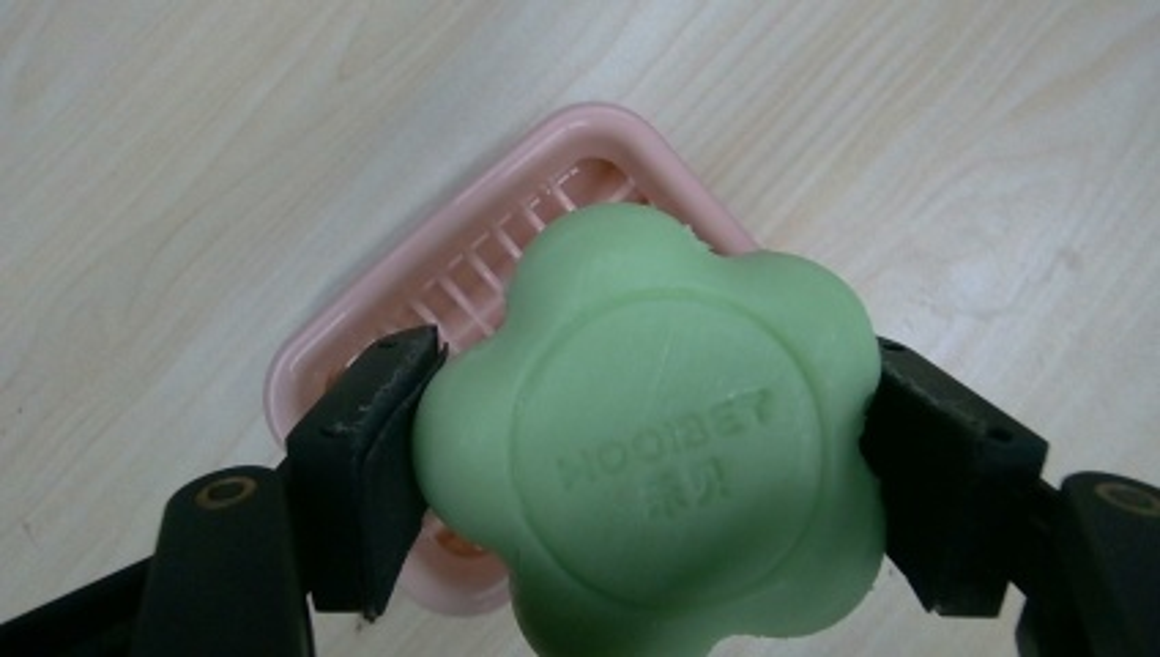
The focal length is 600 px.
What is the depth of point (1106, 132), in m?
0.18
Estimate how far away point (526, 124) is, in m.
0.18
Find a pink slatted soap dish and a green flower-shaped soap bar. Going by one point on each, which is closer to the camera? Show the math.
Pink slatted soap dish: at (450, 275), depth ≈ 16.4 cm
Green flower-shaped soap bar: at (655, 439), depth ≈ 7.3 cm
Depths: 7.3 < 16.4
Closer: green flower-shaped soap bar
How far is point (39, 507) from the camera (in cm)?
17.6
